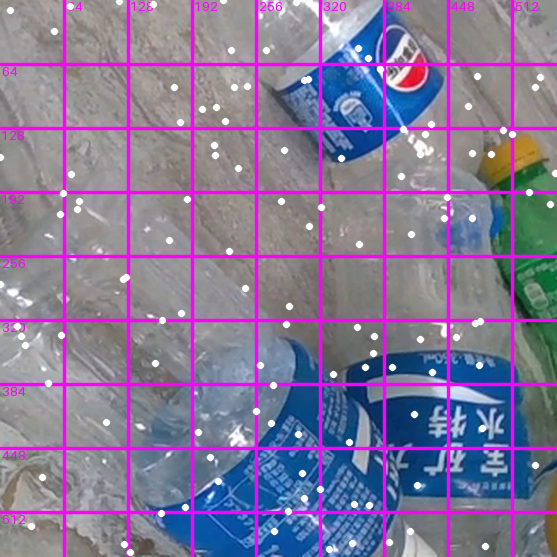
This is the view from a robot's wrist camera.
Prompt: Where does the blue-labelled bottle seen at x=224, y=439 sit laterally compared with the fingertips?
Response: right 5 mm

